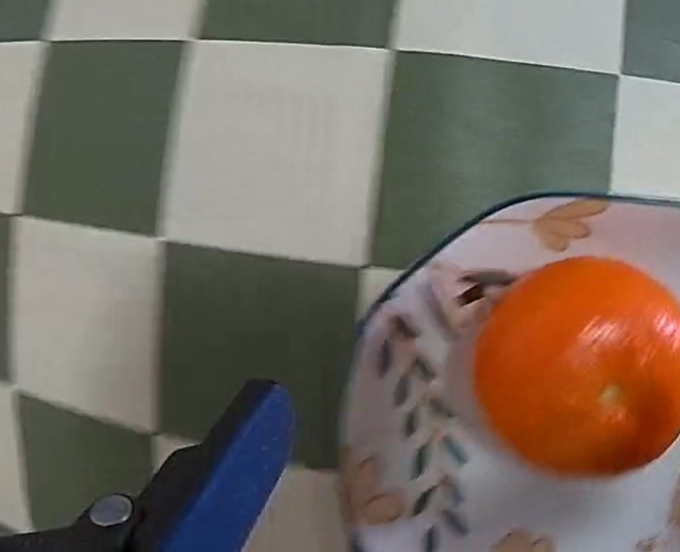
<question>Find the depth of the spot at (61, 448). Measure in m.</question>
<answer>0.244 m.</answer>
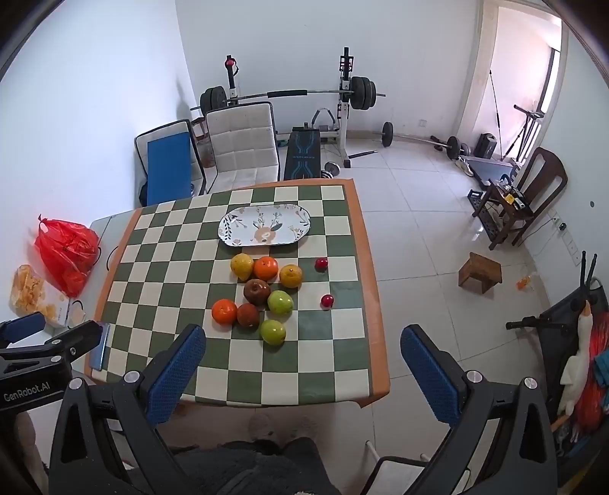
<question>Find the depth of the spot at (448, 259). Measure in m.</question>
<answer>1.451 m.</answer>
